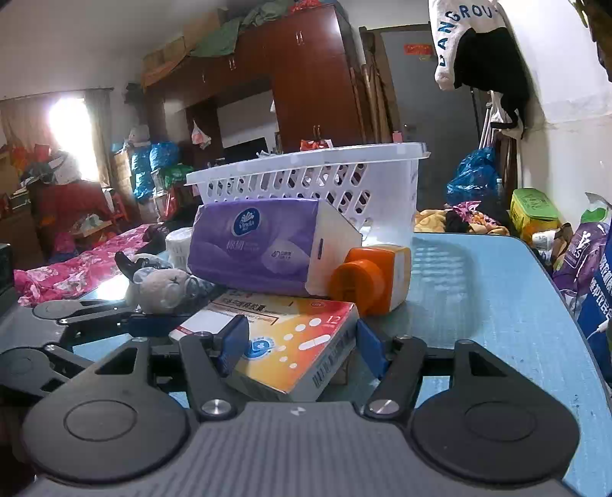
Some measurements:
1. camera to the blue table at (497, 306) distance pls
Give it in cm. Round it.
The depth is 20 cm.
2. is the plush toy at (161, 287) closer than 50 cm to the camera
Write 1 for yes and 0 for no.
1
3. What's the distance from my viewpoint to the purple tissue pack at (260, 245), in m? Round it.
0.19 m or so.
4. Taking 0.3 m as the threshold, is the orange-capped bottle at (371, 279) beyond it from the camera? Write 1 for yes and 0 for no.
0
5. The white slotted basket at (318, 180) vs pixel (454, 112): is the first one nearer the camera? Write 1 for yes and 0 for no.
1
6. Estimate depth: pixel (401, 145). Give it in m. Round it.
Around 0.21 m.
